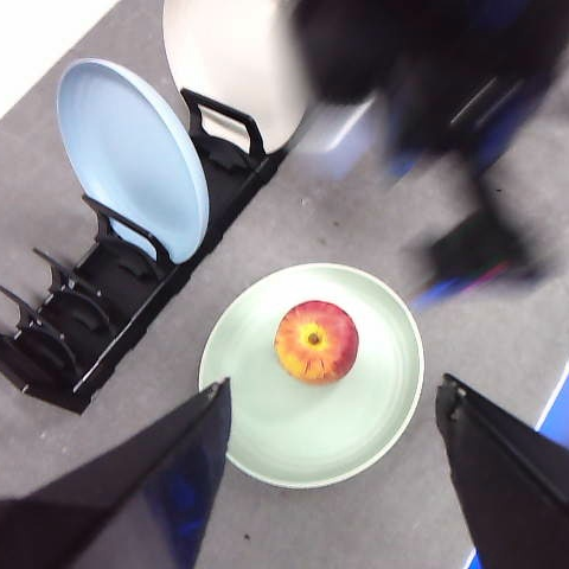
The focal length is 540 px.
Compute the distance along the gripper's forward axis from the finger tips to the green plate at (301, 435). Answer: 274 mm or so.
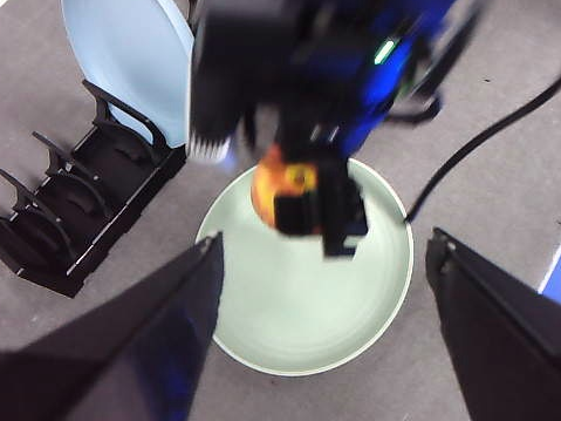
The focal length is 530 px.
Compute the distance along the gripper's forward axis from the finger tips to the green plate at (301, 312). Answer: 268 mm or so.
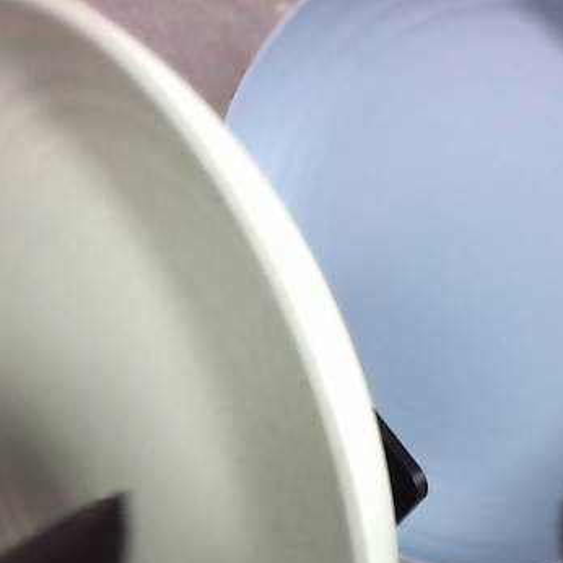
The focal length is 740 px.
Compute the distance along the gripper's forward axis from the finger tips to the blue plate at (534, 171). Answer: 125 mm or so.
